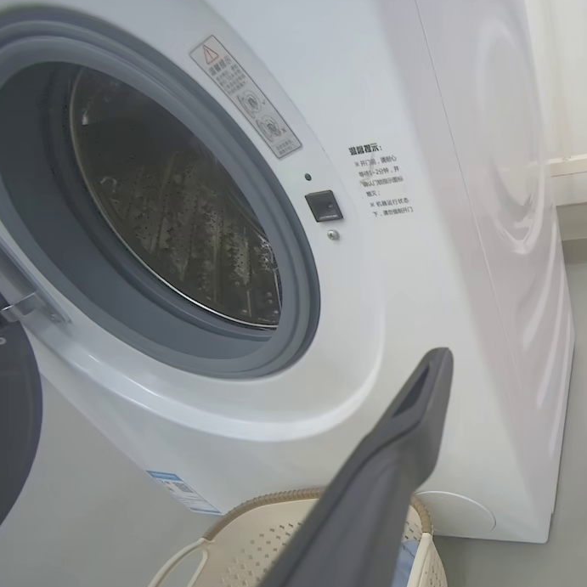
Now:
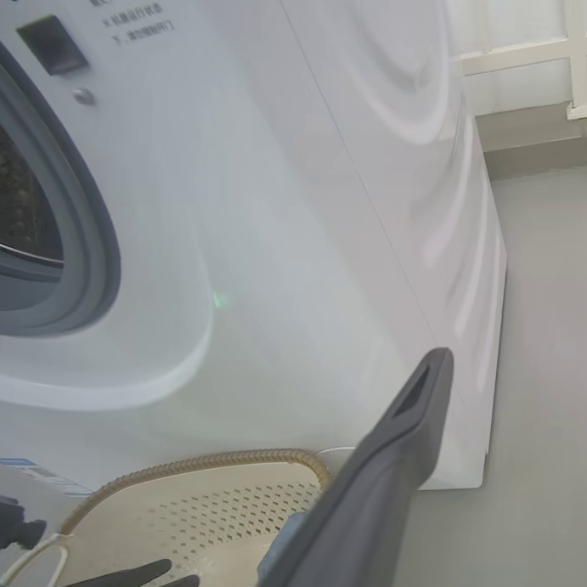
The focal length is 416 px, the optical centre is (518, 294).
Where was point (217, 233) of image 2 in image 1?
[400, 323]
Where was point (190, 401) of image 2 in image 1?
[333, 439]
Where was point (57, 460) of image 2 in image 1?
[201, 477]
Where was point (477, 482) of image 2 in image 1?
[543, 538]
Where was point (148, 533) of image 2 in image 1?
[267, 549]
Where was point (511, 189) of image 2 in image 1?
[581, 274]
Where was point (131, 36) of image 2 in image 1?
[385, 212]
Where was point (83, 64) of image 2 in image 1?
[340, 217]
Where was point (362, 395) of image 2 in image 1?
[466, 448]
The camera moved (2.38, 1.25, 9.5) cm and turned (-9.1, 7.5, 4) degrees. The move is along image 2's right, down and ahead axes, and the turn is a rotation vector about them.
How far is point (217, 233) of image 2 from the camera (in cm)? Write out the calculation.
Match in image 1: (400, 323)
Lens distortion: small
Without the rotation = (400, 323) rotated by (9.1, -7.5, -4) degrees = (339, 267)
Parallax in x = 339 − 217 = 122 px
Pixels from centre = 339 − 518 = -179 px
Depth = (focal length × move right − pixels from centre × move ahead) / parallax = (416 × 2.38 − (-179) × 9.5) / 122 = (990.08 − (-1700.5)) / 122 = 2690.58 / 122 = 22.1 cm
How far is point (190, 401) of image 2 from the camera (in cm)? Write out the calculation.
Match in image 1: (333, 439)
Lens distortion: too large to triangulate
Depth ≈ 33.0 cm
